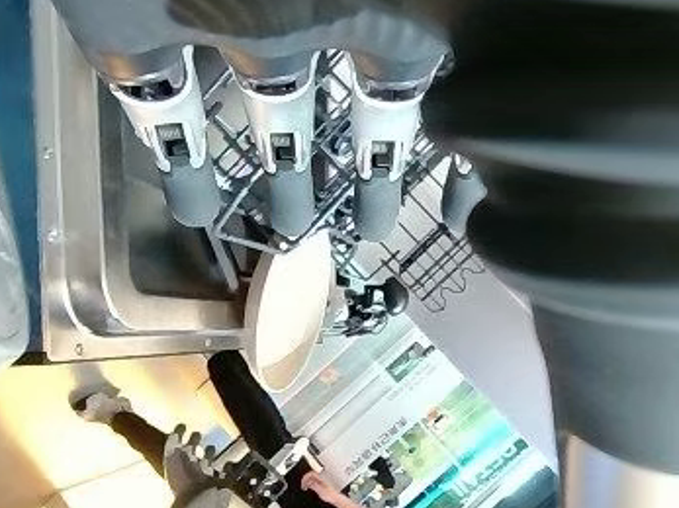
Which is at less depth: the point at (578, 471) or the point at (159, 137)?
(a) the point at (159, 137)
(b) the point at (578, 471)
b
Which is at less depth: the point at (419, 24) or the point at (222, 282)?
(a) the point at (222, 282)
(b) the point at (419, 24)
b
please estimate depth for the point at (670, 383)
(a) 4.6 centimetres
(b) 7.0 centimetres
b
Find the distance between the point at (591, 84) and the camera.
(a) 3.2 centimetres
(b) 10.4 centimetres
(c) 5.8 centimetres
c
